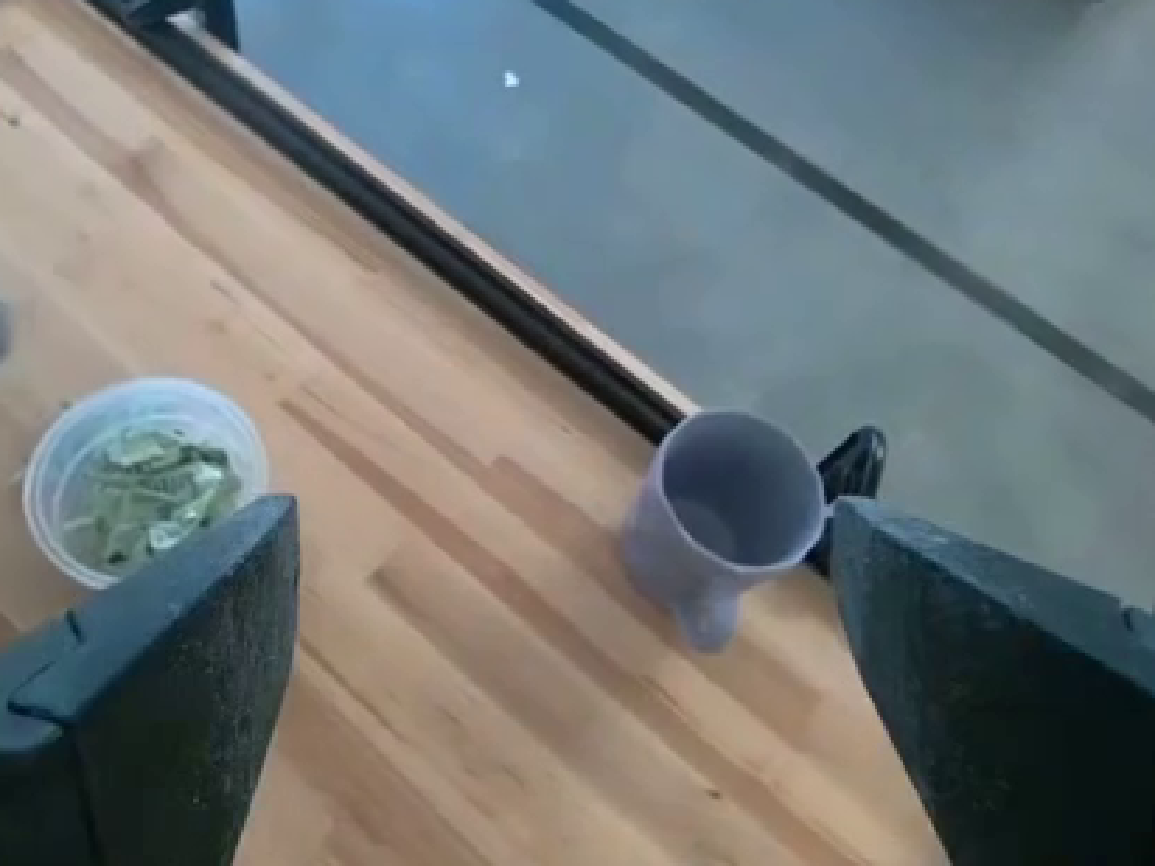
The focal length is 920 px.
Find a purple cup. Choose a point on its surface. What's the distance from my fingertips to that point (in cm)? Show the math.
Where the fingertips would meet: at (584, 531), depth: about 10.9 cm
Purple cup: at (721, 519), depth: about 50.9 cm
Ahead = object depth - fingertip depth = 50.9 - 10.9 = 40.0 cm
Right of the fingertips: about 11.5 cm
Down from the fingertips: about 6.2 cm
Total distance = sqrt(ahead^2 + right^2 + down^2) = sqrt(40.0^2 + 11.5^2 + 6.2^2) = 42.1 cm
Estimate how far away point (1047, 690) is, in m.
0.071
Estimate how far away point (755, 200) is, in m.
1.885
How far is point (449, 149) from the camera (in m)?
1.820
